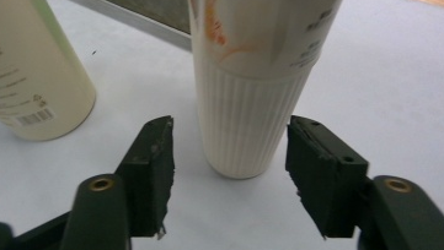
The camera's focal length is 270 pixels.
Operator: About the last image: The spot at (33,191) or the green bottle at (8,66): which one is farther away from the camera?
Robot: The spot at (33,191)
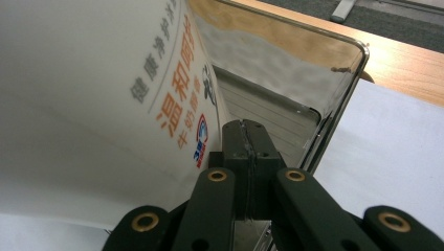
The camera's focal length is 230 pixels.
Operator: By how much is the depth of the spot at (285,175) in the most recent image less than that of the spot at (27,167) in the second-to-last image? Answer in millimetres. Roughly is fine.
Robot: 135 millimeters
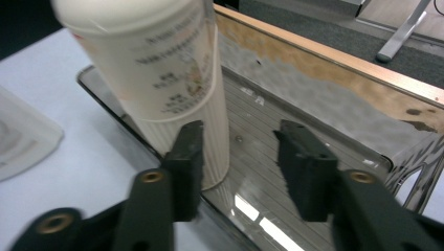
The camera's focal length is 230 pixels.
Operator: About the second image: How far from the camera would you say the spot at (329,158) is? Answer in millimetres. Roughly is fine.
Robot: ~177 millimeters
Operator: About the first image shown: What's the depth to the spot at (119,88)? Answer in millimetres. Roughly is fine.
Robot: ~251 millimeters
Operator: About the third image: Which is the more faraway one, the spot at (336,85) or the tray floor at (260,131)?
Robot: The tray floor at (260,131)
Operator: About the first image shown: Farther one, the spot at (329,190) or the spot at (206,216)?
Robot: The spot at (206,216)
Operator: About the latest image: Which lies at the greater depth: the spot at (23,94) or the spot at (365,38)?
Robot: The spot at (365,38)
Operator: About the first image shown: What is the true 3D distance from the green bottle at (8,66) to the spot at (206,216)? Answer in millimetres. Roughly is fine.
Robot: ~160 millimeters
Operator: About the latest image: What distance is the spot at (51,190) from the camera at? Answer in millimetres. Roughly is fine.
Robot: ~228 millimeters
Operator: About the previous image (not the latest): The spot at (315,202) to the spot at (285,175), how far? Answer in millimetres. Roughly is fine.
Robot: ~14 millimeters
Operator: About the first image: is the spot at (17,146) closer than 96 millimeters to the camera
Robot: No
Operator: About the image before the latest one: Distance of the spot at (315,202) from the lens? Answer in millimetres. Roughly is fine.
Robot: ~59 millimeters
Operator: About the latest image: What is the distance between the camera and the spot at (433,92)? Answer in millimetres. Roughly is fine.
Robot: ~159 millimeters
